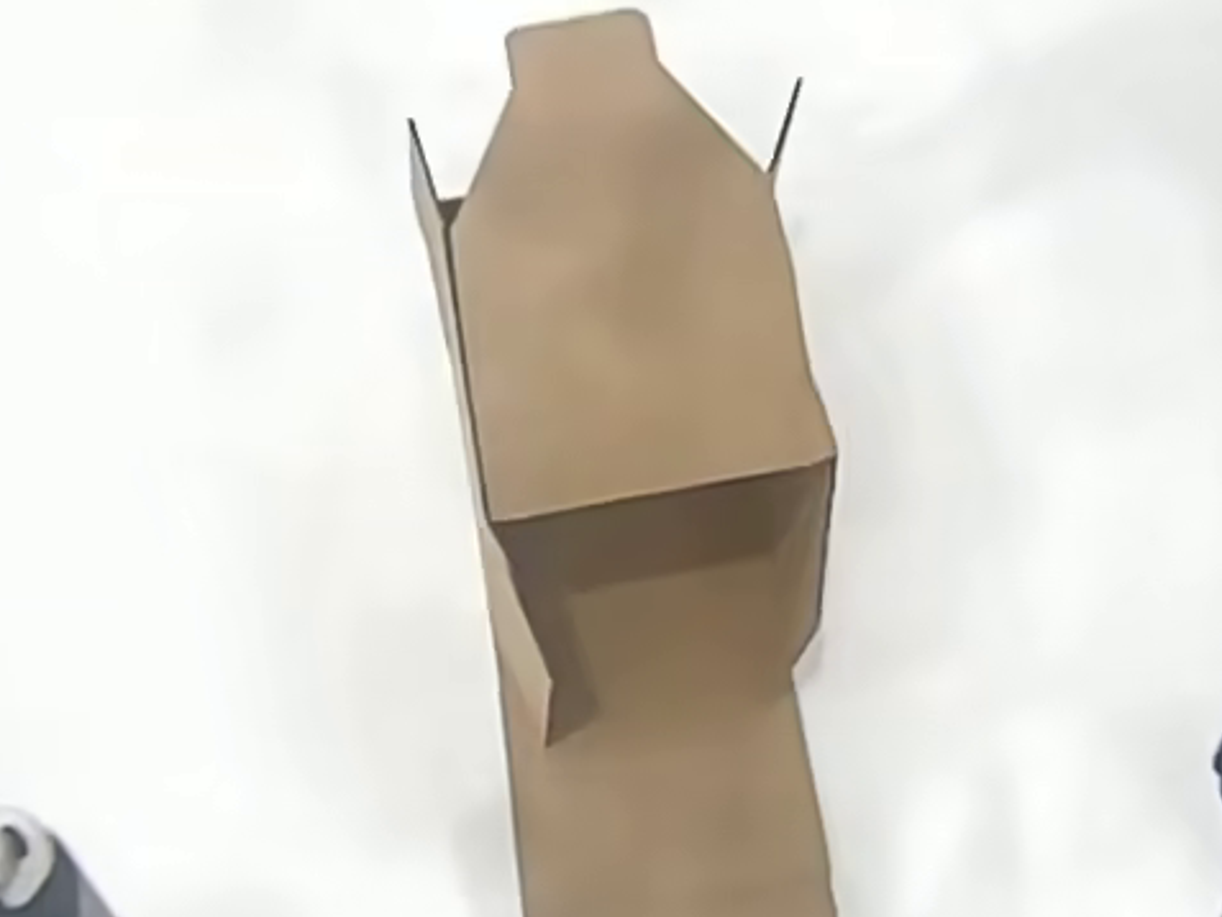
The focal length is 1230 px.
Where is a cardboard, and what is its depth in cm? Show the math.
Location: (654, 454)
Opposite edges: (480, 521), (834, 468)
Apparent size = sqrt((834 - 480)**2 + (521 - 468)**2) = 358 px
Physical size ~ 7.9 cm
Depth = focal length * physical size / apparent size = 1230 * 7.9 / 358 = 27.1 cm
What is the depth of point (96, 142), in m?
0.406
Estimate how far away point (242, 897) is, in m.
0.315
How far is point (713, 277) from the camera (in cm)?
29.1
